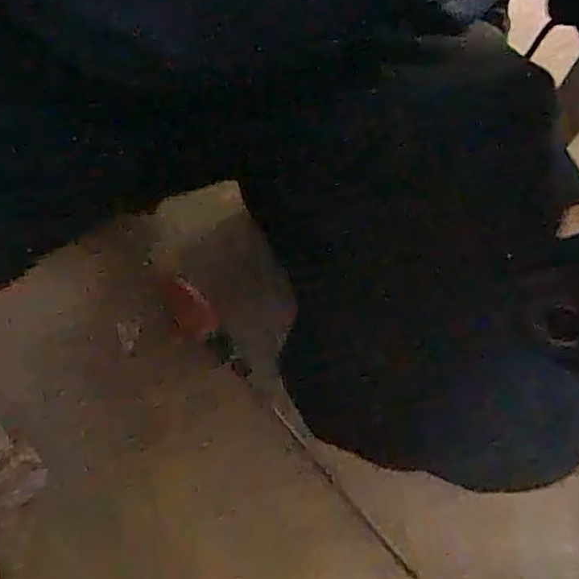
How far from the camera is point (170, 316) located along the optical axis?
59.6 cm

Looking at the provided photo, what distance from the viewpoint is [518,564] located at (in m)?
0.57

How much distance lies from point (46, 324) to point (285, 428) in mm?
238

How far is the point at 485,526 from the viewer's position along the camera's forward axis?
577mm

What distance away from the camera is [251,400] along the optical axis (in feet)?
1.99

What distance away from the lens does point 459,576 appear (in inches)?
22.28

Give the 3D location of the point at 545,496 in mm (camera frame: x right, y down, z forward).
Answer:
(240, 186, 574)

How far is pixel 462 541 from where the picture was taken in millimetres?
576

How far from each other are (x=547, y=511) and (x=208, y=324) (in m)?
0.36

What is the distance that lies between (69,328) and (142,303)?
0.217 feet

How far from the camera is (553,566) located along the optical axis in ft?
1.84

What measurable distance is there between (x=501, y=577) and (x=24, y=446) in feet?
1.40

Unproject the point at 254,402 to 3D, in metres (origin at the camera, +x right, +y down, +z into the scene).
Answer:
(-0.031, 0.102, 0.605)

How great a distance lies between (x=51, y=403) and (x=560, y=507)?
470mm

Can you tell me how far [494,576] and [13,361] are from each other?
46.1 cm

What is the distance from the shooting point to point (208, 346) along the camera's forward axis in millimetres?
602

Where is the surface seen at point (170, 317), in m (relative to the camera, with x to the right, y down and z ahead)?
(-0.113, 0.021, 0.596)

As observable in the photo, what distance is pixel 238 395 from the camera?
61.0 cm
